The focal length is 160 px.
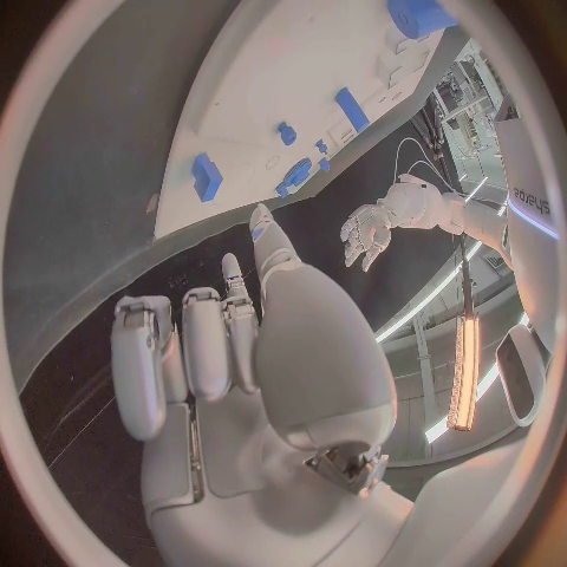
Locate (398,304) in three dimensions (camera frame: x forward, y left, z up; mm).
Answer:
(1158, -1057, -147)

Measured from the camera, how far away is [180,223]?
15.9cm

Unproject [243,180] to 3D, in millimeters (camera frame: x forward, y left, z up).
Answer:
(185, 44, 106)

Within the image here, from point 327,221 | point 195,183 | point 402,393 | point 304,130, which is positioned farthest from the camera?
point 402,393

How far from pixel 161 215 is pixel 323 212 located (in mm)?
1039

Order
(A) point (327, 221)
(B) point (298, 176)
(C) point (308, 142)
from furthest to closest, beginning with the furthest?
(A) point (327, 221) > (B) point (298, 176) > (C) point (308, 142)

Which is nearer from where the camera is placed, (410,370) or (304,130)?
(304,130)

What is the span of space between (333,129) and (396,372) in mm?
3132

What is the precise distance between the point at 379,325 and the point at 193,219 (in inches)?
60.69

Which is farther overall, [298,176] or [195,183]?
[298,176]

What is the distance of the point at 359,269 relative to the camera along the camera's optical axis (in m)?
1.121

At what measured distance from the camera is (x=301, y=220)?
106.0 centimetres

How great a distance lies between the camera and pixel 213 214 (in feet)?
0.683

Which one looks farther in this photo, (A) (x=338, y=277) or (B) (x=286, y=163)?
(A) (x=338, y=277)

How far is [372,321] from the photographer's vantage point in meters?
1.260

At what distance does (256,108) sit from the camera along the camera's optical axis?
0.260ft

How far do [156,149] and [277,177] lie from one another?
0.217 m

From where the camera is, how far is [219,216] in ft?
0.791

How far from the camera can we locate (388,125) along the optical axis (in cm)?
35.3

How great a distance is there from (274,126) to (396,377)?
318.7cm

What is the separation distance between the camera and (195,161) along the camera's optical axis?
0.097 meters

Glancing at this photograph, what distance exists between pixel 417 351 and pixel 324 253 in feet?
8.515

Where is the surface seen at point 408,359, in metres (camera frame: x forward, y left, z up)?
(2.126, -2.285, -1.077)
